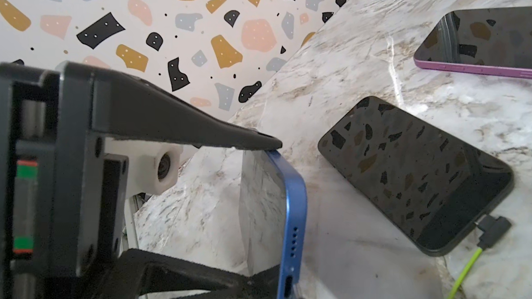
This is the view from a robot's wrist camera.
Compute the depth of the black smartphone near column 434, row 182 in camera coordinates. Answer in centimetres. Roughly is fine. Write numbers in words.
Twenty centimetres.
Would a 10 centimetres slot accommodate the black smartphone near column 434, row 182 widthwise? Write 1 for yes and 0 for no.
1
